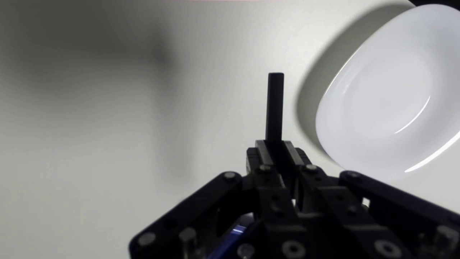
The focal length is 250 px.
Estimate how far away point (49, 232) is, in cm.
39.0
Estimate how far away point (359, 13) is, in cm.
29.0
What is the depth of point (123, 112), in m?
0.319
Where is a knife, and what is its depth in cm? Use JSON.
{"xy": [274, 106], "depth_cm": 16.3}
